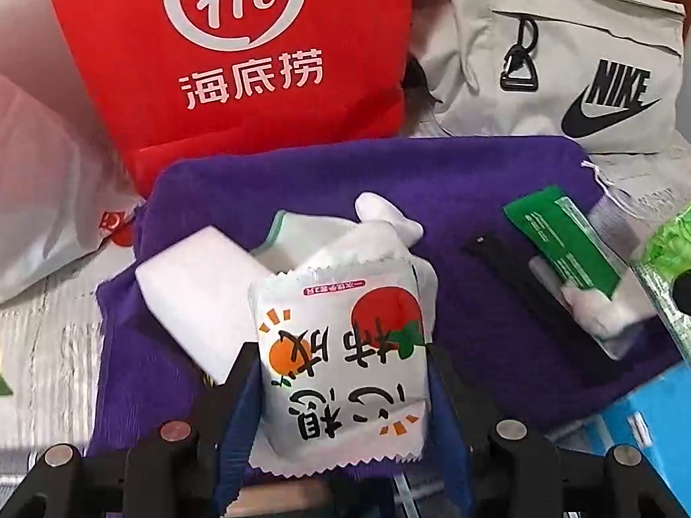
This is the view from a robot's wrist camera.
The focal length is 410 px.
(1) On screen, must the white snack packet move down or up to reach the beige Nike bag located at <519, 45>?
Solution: up
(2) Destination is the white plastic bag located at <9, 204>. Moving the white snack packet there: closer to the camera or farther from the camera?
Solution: farther
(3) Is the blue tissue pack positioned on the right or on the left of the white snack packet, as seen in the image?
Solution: right
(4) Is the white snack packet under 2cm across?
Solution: no
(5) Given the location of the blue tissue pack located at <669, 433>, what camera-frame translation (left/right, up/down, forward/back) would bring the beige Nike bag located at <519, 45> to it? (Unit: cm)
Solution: 2.2cm right, 25.0cm down, 13.3cm back
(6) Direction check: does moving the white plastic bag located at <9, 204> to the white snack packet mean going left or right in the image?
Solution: right
